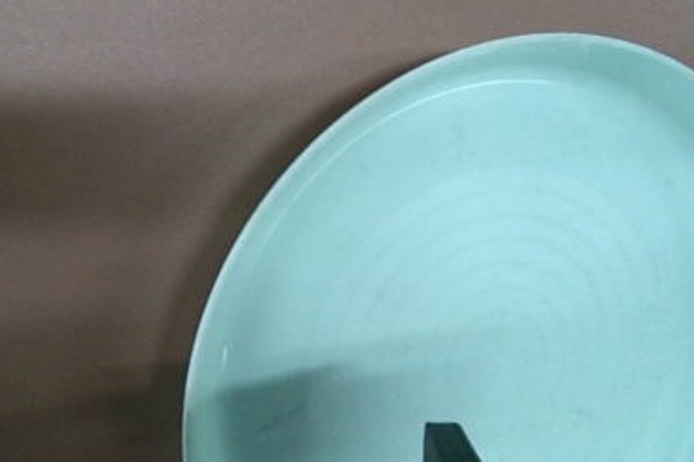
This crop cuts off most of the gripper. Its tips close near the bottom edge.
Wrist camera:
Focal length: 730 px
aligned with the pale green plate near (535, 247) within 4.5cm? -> no
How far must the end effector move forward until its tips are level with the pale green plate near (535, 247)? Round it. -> 4cm
